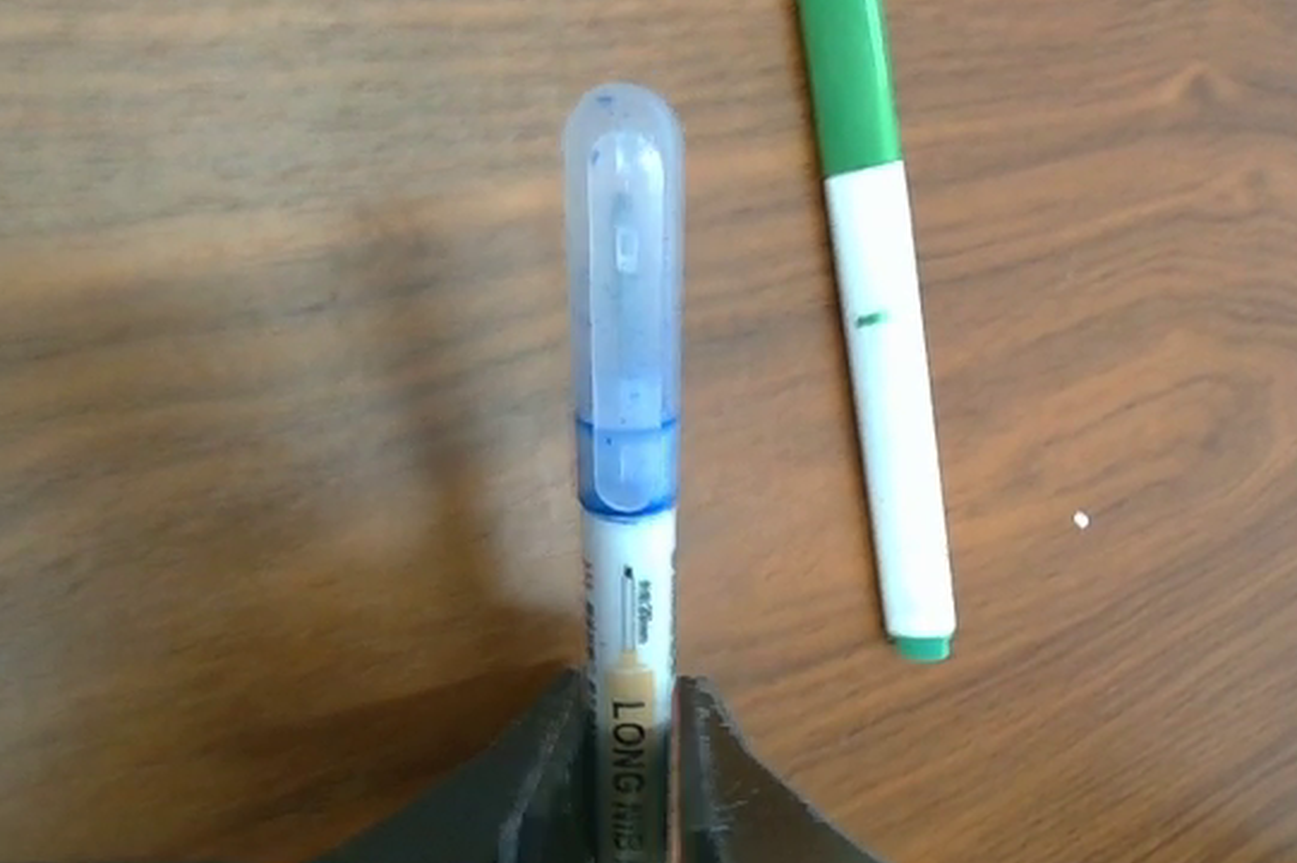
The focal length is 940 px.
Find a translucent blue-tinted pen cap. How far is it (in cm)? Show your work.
Pixel: (619, 133)
Edge pixels: (623, 85), (623, 516)
Span in the image = 516 - 85 = 431 px
True span ≈ 4.5 cm
Depth = focal length * true span / span in the image = 940 * 4.5 / 431 = 9.8 cm
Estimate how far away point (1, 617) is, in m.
0.109
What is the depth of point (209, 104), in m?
0.109
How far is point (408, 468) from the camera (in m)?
0.130
